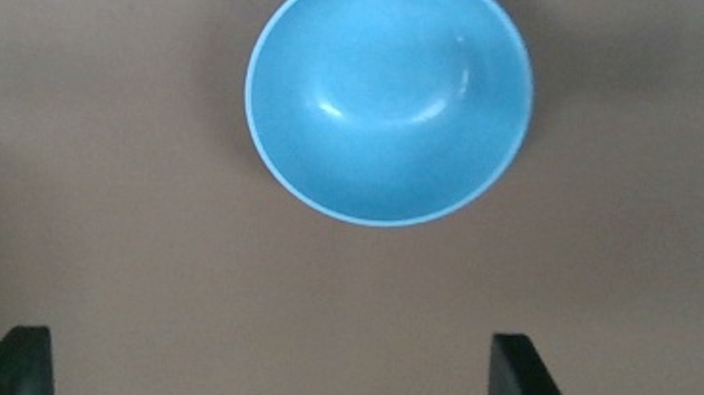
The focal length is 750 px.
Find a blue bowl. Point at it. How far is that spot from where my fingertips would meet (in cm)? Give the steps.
Where the fingertips would meet: at (272, 373), depth ≈ 16.4 cm
Blue bowl: at (386, 83), depth ≈ 39.3 cm
Forward = object depth - fingertip depth = 39.3 - 16.4 = 22.9 cm
Right of the fingertips ≈ 4.6 cm
Down from the fingertips ≈ -6.7 cm
Total distance = √(forward² + right² + down²) = √(22.9² + 4.6² + (-6.7)²) = 24.3 cm
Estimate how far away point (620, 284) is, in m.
0.441
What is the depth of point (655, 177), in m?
0.416
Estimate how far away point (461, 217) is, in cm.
43.4
